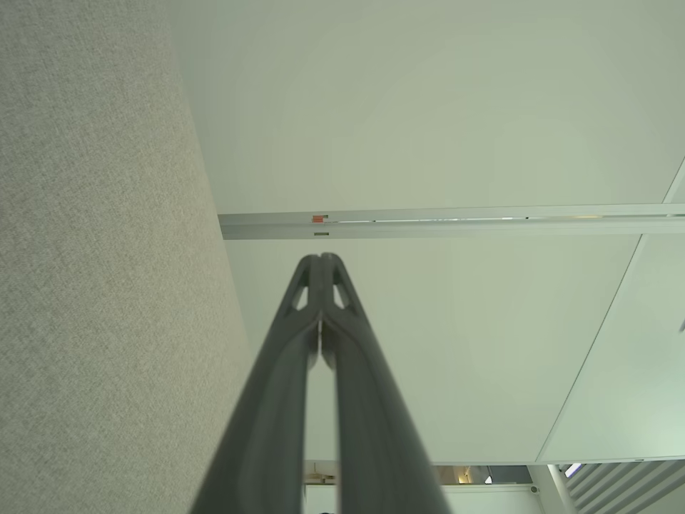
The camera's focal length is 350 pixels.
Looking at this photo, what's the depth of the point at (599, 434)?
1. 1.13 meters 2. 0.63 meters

1

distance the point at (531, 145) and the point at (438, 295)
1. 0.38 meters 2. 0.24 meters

1

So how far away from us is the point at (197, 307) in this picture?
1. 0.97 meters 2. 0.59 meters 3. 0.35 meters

3

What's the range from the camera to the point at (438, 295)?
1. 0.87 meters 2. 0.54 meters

1

